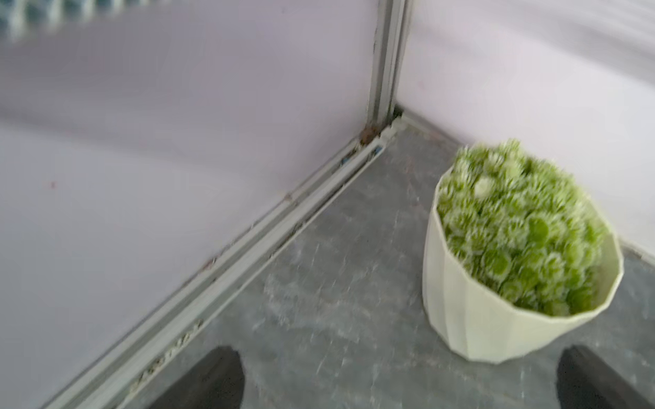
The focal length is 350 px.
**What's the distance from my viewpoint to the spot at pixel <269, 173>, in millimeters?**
398 mm.

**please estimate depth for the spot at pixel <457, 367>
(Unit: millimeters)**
298 mm.

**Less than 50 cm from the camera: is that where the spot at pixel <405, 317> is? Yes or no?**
Yes.

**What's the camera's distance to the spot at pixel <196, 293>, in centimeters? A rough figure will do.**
36 cm.

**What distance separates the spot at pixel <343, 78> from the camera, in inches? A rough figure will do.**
16 in.

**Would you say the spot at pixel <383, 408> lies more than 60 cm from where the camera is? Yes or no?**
No.

